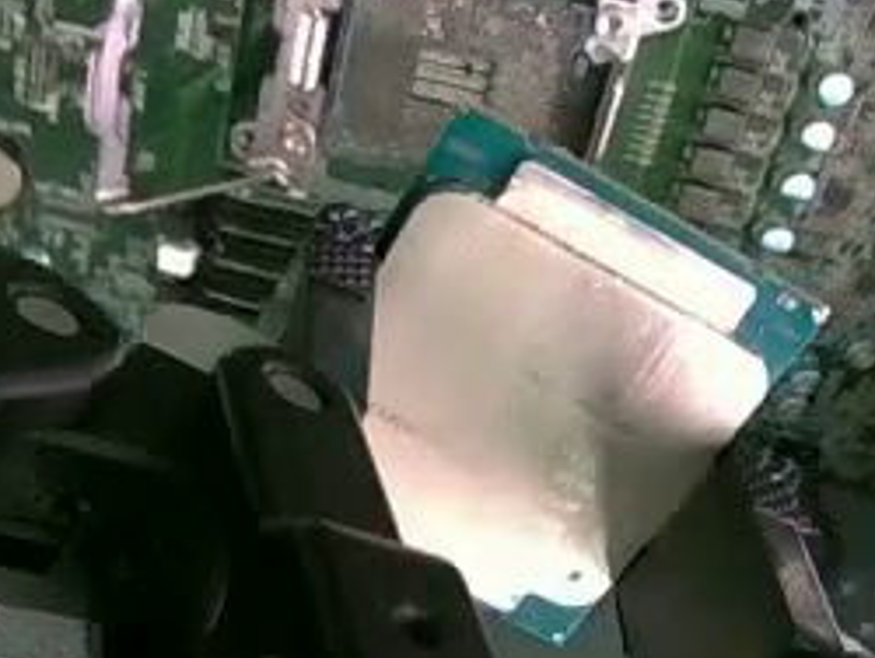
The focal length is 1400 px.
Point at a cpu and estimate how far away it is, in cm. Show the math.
Position in the image: (565, 369)
Opposite edges: (377, 283), (693, 483)
Size in pixels = sqrt((693 - 377)^2 + (483 - 283)^2) = 374 px
True size: about 3.9 cm
Depth = focal length * true size / size in pixels = 1400 * 3.9 / 374 = 14.6 cm
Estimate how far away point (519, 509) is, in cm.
15.1
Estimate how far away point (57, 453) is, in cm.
10.6
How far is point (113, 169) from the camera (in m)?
0.306
